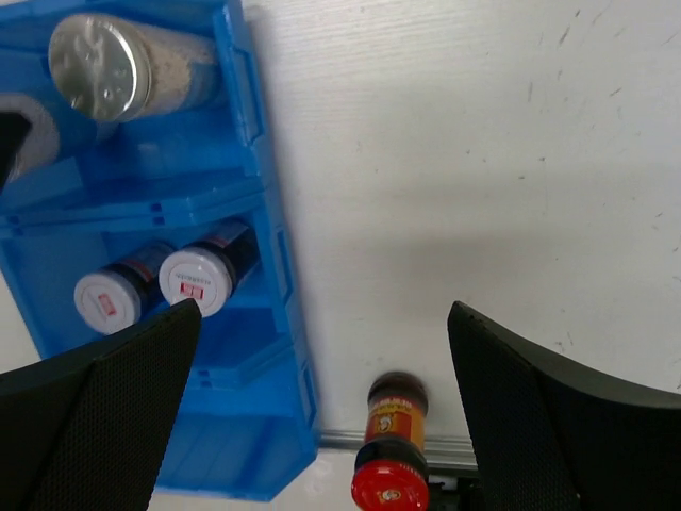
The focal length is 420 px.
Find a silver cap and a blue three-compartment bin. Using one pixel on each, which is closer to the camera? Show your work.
Silver cap: at (100, 69), depth ~ 23.8 cm
Blue three-compartment bin: at (181, 172), depth ~ 41.8 cm
Compare the depths: 23.8 < 41.8
Answer: silver cap
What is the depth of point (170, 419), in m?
0.125
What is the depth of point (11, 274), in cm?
36.5
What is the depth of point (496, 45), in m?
0.328
